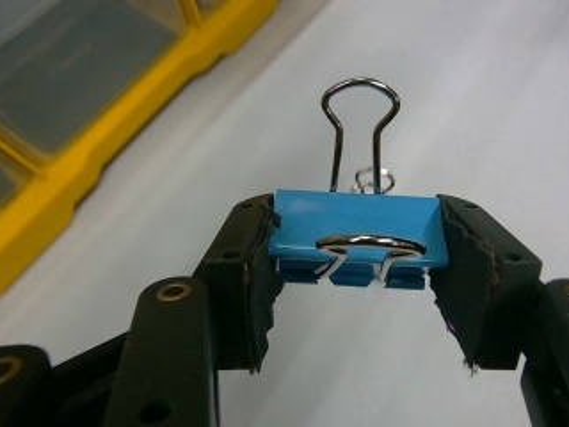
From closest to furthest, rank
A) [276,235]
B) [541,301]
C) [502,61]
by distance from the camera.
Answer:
1. [541,301]
2. [276,235]
3. [502,61]

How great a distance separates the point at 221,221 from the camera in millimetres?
214

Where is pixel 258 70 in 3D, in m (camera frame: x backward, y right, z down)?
(-0.252, -0.016, -0.092)

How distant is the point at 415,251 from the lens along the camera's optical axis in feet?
0.25

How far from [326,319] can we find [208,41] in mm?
174

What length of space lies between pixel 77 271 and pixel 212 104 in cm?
12.1

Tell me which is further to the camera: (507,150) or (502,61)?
(502,61)

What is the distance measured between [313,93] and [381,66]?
0.05m

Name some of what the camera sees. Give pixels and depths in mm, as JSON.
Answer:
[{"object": "blue binder clip", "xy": [354, 230], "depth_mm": 82}]

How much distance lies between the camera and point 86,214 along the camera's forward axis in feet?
0.73

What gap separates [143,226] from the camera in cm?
21.6

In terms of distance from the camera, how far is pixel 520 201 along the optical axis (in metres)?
0.20

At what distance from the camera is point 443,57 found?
246 mm

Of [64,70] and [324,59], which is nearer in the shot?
[64,70]

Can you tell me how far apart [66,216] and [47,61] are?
0.255ft

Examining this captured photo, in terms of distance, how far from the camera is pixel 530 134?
220mm

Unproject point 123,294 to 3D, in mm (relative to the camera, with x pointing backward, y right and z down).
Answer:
(-203, -81, 41)

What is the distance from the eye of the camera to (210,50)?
239 mm
